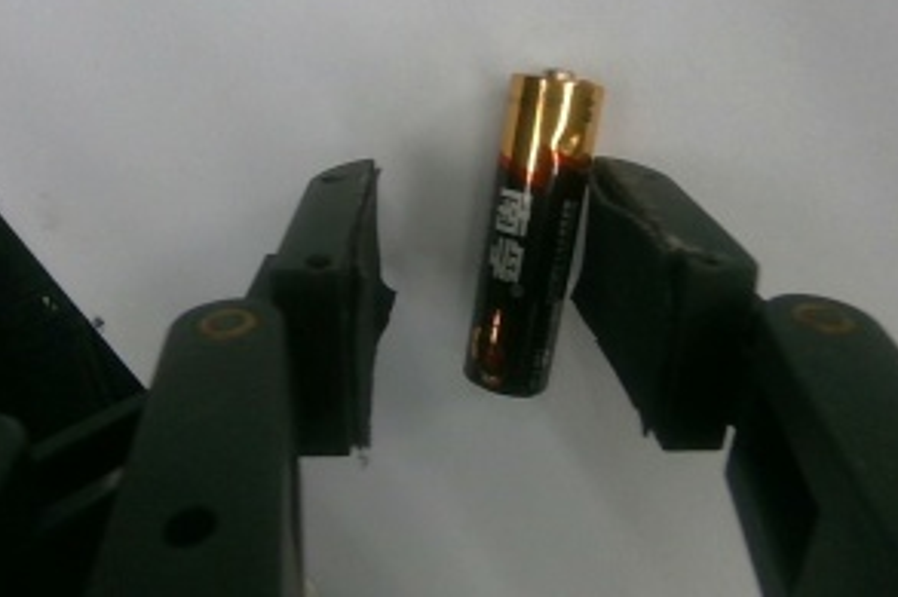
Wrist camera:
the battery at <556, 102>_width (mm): 13
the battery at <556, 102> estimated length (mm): 50
